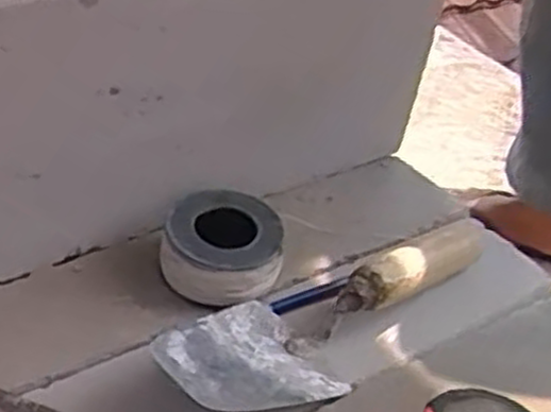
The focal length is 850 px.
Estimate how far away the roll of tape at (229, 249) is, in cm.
60.9
